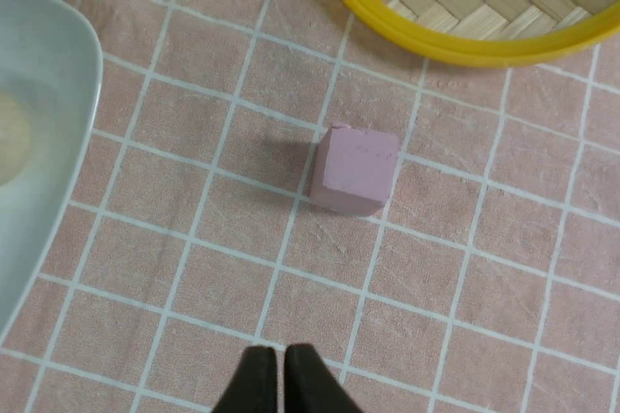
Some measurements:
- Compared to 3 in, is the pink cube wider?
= No
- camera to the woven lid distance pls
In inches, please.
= 13
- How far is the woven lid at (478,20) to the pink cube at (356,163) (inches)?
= 5
